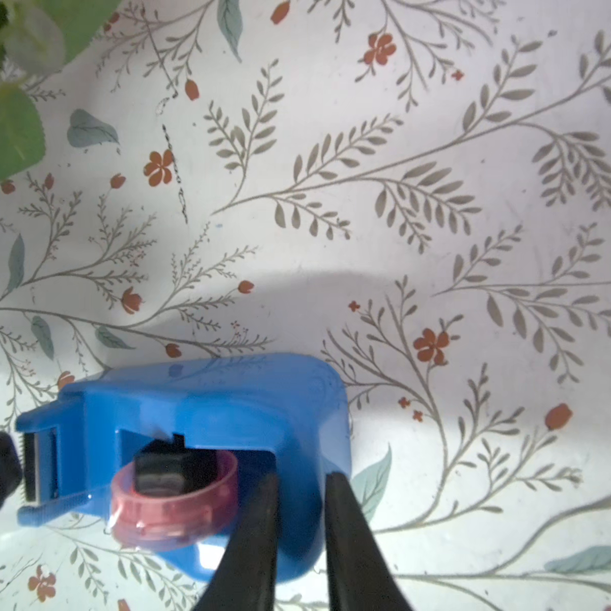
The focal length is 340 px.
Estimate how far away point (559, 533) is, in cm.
12.1
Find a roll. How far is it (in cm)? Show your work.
Position in the image: (178, 507)
Opposite edges: (111, 511), (237, 494)
Size in pixels = √((237 - 111)² + (511 - 494)²) = 127 px
Actual size ≈ 3.6 cm
Distance from the camera = focal length · actual size / size in pixels = 340 · 3.6 / 127 = 9.6 cm
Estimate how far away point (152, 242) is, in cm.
16.2
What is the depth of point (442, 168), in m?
0.133
